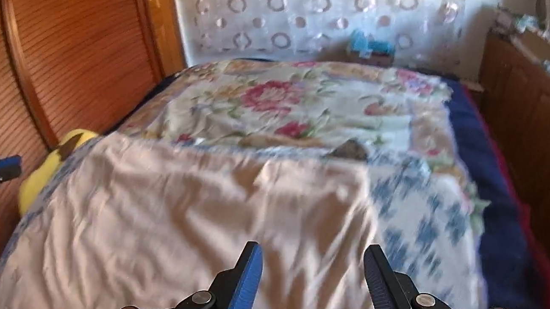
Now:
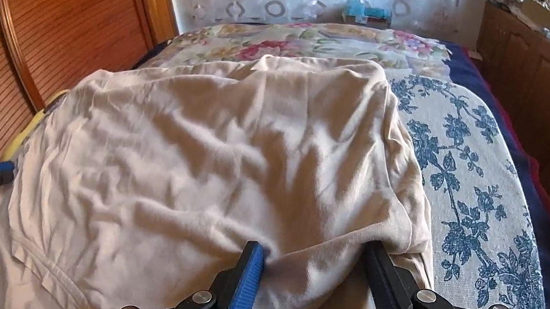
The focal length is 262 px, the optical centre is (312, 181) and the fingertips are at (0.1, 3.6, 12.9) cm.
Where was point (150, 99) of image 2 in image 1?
[167, 191]
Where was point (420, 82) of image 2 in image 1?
[403, 180]
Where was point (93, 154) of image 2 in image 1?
[123, 237]
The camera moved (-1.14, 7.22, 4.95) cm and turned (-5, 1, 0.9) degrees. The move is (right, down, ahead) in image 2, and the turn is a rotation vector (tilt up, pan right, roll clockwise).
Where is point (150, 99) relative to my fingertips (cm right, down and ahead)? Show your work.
Same point in image 1: (167, 191)
Lens distortion: too large to triangulate
Depth ≈ 21.7 cm
Right of the camera ≈ -16.2 cm
Down from the camera ≈ -8.3 cm
Offset = (right, down, depth) - fingertips = (-16.2, -8.3, 21.7) - (0.1, 3.6, 12.9) = (-16.3, -11.9, 8.8) cm
Would the fingertips close on that exact spot? no
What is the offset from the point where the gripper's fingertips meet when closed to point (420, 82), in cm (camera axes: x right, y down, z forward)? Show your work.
Same point in image 1: (403, 180)
Lens distortion: too large to triangulate
Depth ≈ 23.4 cm
Right of the camera ≈ 10.9 cm
Down from the camera ≈ -10.0 cm
Offset = (right, down, depth) - fingertips = (10.9, -10.0, 23.4) - (0.1, 3.6, 12.9) = (10.8, -13.6, 10.5) cm
Would the fingertips close on that exact spot? no
